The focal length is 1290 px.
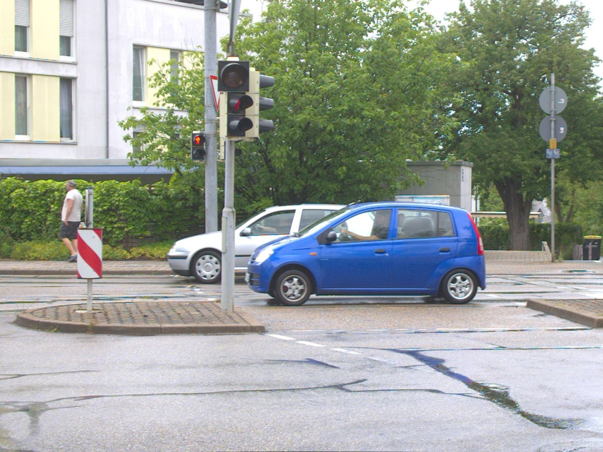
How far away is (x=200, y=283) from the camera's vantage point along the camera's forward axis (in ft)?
77.1

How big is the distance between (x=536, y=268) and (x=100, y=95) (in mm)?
23093

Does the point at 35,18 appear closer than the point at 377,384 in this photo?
No

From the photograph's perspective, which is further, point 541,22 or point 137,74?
point 541,22

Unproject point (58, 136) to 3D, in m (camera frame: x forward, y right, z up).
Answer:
(43.85, -8.24, 3.03)

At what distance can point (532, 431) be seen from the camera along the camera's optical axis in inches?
352

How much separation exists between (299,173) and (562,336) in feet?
46.6

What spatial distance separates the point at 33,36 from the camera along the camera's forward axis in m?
43.2

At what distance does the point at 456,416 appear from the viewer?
9.47m

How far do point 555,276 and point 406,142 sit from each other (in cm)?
523

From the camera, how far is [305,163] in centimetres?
2780

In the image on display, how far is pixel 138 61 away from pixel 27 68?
525 cm

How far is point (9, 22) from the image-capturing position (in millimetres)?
41995

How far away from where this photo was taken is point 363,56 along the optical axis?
29.0 m

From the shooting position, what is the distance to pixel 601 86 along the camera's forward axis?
51.3 m

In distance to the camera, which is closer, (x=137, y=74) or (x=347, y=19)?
(x=347, y=19)

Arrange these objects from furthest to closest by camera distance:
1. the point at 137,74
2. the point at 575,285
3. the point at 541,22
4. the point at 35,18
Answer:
the point at 541,22
the point at 137,74
the point at 35,18
the point at 575,285

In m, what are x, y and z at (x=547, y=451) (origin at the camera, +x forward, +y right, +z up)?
(8.19, 1.56, -1.42)

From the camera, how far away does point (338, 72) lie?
28.2 meters

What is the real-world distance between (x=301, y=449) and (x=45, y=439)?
168 centimetres

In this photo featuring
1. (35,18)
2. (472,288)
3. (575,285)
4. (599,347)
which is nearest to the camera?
(599,347)

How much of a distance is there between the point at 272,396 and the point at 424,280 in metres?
7.92

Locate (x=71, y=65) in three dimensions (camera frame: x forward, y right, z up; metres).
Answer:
(44.18, -7.87, 5.47)
